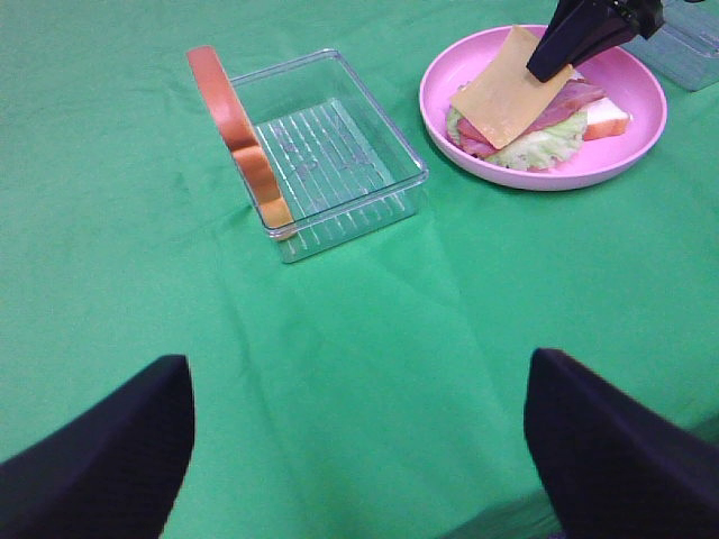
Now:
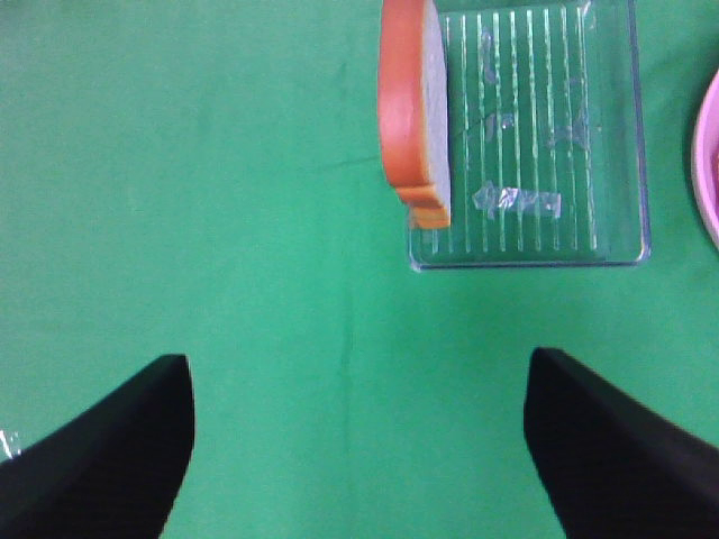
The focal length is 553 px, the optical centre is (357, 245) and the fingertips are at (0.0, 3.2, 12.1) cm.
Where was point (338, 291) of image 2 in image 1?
[222, 311]
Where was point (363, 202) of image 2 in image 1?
[223, 244]
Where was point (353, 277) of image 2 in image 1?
[233, 296]
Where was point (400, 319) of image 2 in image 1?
[285, 309]
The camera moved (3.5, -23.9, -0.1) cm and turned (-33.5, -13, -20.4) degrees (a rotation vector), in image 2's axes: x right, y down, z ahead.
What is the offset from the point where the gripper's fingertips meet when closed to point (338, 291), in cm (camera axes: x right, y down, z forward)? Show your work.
In image 1: (222, 311)
Lens distortion: small
With the camera's turn undone = (222, 311) rotated by (33.5, 13, 20.4) degrees = (389, -59)
Disparity in y = -59 − 291 = -350 px
Pixels from centre = -59 − 245 = -304 px
Depth = (focal length × move down − pixels from centre × move ahead) ÷ disparity = (553 × (-23.9) − (-304) × (-0.1)) ÷ (-350) = (-13216.7 − 30.4) ÷ (-350) = -13247.1 ÷ (-350) = 37.8 cm
Right of the camera = (x − centre x) × depth ÷ focal length = (338 − 357) × 37.8 ÷ 553 = -1.3 cm
Down from the camera = (y − centre y) × depth ÷ focal length = (291 − 245) × 37.8 ÷ 553 = 3.1 cm
From the fingertips = (right, down, depth) − fingertips = (-1.3, 3.1, 37.8) − (0.0, 3.2, 12.1) = (-1.3, -0.1, 25.7) cm
Is that point where the fingertips would close? no
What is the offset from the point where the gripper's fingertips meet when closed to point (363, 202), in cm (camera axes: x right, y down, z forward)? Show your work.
In image 1: (223, 244)
Lens distortion: small
With the camera's turn undone = (223, 244) rotated by (33.5, 13, 20.4) degrees = (414, -146)
Disparity in y = -146 − 202 = -348 px
Pixels from centre = -146 − 245 = -391 px
Depth = (focal length × move down − pixels from centre × move ahead) ÷ disparity = (553 × (-23.9) − (-391) × (-0.1)) ÷ (-348) = (-13216.7 − 39.1) ÷ (-348) = -13255.8 ÷ (-348) = 38.1 cm
Right of the camera = (x − centre x) × depth ÷ focal length = (363 − 357) × 38.1 ÷ 553 = 0.4 cm
Down from the camera = (y − centre y) × depth ÷ focal length = (202 − 245) × 38.1 ÷ 553 = -3.0 cm
From the fingertips = (right, down, depth) − fingertips = (0.4, -3.0, 38.1) − (0.0, 3.2, 12.1) = (0.4, -6.2, 26.0) cm
Is that point where the fingertips would close? no
